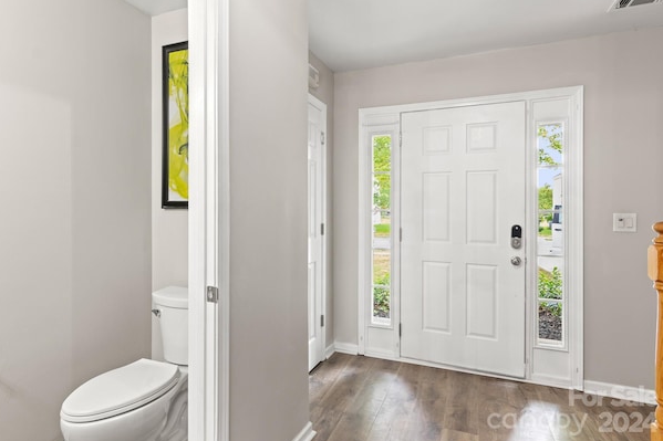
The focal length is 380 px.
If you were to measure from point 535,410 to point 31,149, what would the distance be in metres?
3.16

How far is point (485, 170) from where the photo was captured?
288 centimetres

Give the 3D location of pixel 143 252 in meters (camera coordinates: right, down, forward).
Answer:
(-1.20, 0.20, 2.44)

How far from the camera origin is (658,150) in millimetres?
2492

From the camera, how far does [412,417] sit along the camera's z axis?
231cm

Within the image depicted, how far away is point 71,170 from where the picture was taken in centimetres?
203

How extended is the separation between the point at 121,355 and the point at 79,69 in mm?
1650

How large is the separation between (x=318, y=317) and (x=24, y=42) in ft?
8.08

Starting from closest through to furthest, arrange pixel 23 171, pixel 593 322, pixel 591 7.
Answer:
pixel 23 171 → pixel 591 7 → pixel 593 322

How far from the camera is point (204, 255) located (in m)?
1.43

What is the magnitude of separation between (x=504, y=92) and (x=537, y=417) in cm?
219

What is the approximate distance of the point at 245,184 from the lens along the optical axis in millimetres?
1572

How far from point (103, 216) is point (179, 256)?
1.59 ft

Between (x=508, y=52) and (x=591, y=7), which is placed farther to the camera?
(x=508, y=52)

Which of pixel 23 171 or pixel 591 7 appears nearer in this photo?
pixel 23 171

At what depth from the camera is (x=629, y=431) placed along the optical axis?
220 cm

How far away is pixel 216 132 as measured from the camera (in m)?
1.41

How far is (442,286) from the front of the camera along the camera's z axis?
3034 mm

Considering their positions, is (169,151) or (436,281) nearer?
(169,151)

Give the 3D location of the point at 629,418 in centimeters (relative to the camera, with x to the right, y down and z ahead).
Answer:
(178, 119, 233)

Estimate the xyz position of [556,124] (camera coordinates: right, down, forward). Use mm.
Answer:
(1600, -687, 2737)

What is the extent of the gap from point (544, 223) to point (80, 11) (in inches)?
126

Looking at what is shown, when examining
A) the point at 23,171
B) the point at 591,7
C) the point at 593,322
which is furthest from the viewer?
the point at 593,322
